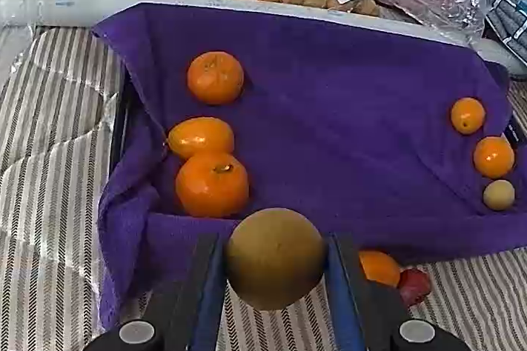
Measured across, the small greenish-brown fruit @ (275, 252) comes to 0.026 m.
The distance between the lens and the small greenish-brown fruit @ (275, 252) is 0.109 m.
